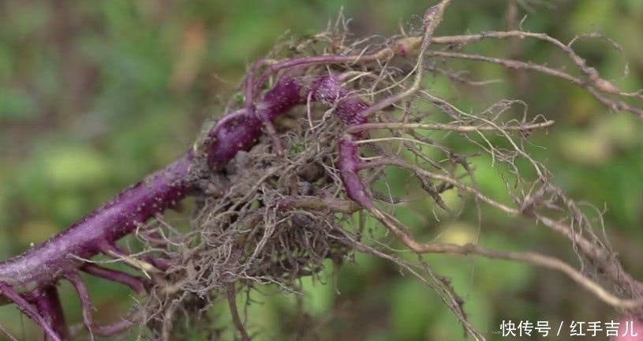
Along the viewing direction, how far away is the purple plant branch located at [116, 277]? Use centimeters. 34.2 cm.
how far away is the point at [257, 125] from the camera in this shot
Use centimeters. 34.1 cm.
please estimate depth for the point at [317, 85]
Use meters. 0.328 m.
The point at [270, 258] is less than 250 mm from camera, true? No.
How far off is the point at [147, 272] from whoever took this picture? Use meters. 0.336 m.
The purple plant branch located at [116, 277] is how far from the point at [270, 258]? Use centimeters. 4.6 cm.
